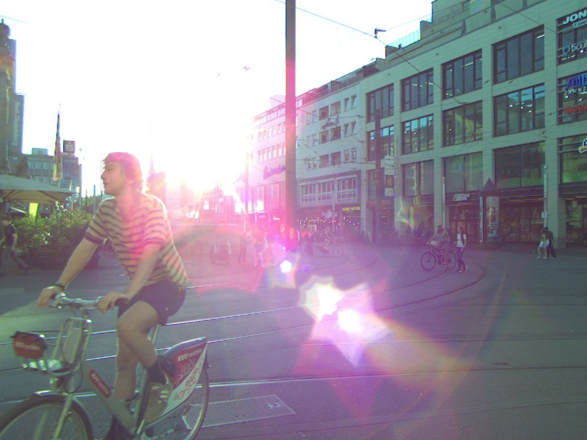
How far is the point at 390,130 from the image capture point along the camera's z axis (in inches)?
2068

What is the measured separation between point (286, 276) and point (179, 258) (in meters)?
11.2

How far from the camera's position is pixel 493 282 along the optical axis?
41.8 feet

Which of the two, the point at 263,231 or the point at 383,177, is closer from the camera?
the point at 263,231

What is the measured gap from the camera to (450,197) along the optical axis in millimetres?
49486

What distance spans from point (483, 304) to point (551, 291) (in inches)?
119

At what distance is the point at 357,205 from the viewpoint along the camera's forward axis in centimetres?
5731

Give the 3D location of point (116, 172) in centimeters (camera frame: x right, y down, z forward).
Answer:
(-103, -27, 272)

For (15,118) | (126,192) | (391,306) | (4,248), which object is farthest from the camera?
(15,118)

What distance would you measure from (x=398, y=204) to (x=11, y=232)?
42.7 metres

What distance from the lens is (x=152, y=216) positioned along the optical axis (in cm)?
271

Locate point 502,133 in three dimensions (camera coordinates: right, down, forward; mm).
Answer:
(17396, -6977, 41177)

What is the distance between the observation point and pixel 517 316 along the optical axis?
7991 mm

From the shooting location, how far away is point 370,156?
47.5m

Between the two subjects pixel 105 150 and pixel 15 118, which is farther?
pixel 15 118

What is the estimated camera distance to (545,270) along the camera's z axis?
15.4 m

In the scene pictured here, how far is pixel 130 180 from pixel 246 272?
12.5 m

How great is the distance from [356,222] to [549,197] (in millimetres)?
31354

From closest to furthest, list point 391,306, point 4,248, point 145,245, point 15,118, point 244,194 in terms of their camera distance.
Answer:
point 145,245 < point 391,306 < point 4,248 < point 15,118 < point 244,194

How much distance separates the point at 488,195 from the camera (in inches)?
1516

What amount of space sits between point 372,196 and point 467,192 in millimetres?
13045

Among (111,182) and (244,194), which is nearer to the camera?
(111,182)

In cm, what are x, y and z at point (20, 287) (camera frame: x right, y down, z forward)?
(-652, 156, 1111)
